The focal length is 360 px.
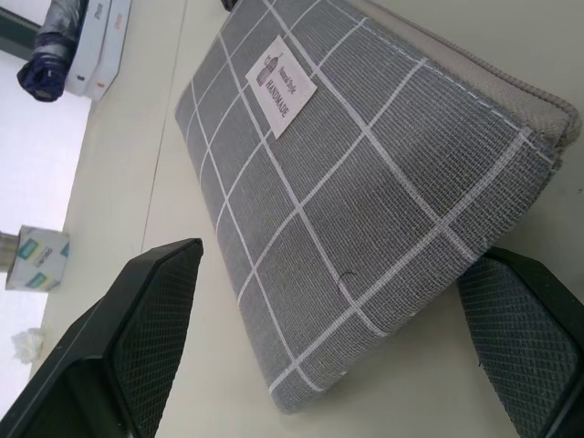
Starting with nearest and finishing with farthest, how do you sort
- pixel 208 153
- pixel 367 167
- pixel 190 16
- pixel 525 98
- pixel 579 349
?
pixel 579 349, pixel 525 98, pixel 367 167, pixel 208 153, pixel 190 16

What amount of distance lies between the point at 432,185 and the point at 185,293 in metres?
0.07

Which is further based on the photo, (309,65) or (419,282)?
(309,65)

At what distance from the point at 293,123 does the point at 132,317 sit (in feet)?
0.31

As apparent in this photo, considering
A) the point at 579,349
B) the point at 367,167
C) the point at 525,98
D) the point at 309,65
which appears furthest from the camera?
the point at 309,65

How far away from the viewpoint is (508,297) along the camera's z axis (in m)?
0.07

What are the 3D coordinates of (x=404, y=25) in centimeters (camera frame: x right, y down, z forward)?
(3.6, -6.2, 11.4)

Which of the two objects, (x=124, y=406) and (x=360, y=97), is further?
(x=360, y=97)

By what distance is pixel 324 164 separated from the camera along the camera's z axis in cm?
12.0

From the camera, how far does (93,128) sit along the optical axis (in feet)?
1.97

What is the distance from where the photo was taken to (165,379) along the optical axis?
7.4 cm

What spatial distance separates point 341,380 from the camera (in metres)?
0.12

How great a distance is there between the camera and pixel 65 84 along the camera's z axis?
0.55 metres

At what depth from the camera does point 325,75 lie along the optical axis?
0.13m

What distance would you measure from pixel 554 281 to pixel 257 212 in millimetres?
104

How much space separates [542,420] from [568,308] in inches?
0.83

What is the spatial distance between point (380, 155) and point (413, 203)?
0.02 meters

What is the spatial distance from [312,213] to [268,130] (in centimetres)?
4.8

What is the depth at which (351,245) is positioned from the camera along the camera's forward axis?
0.10 metres

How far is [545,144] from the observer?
72mm

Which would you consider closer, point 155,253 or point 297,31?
point 155,253

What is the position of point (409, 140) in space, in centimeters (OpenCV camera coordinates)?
(3.1, -2.1, 9.4)

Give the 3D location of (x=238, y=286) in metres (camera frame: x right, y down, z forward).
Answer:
(-0.023, 0.029, 0.157)
